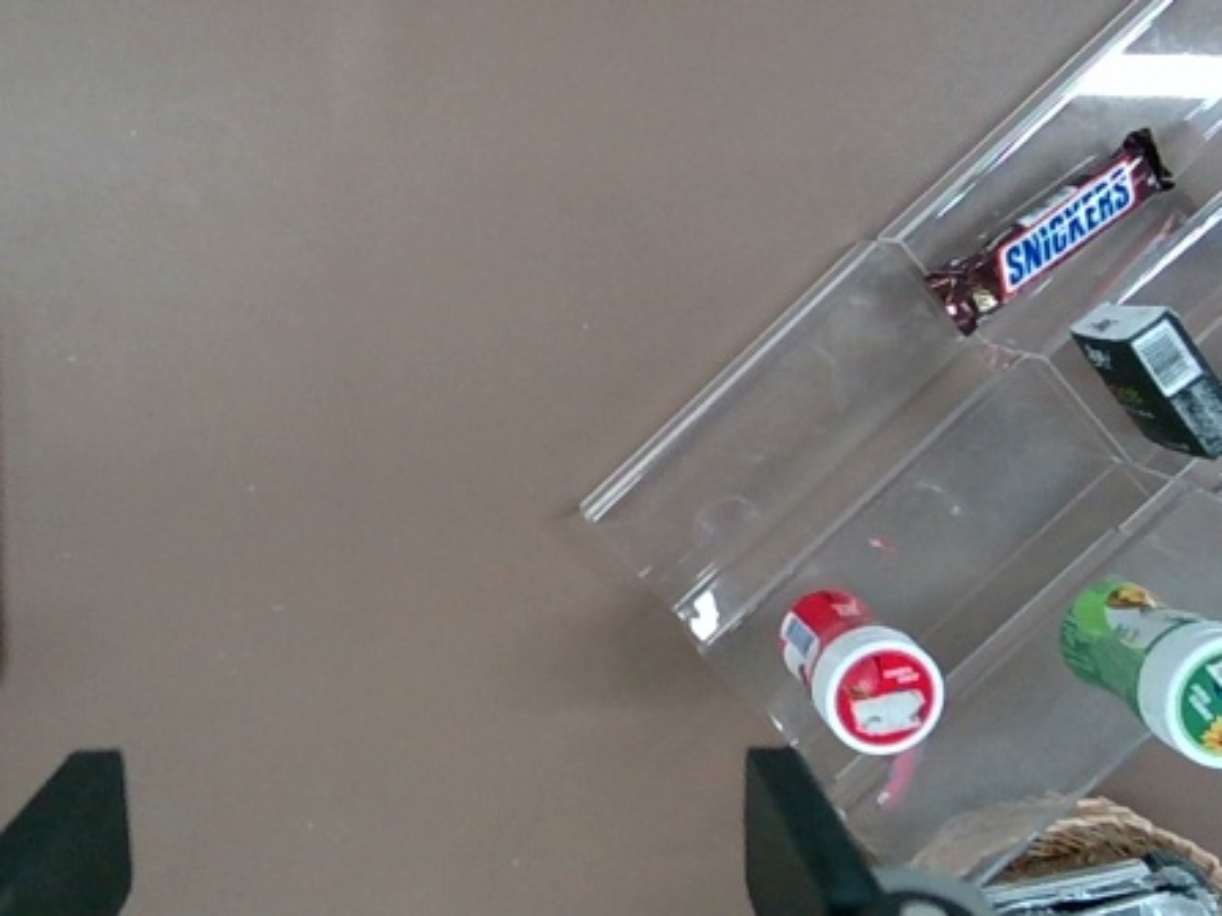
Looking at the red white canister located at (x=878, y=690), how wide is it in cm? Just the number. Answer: 4.5
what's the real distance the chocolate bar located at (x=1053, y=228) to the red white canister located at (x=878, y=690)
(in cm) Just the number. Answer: 26.4
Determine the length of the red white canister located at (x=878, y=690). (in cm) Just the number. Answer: 8.3
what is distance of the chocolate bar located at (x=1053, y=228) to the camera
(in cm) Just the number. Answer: 55.0
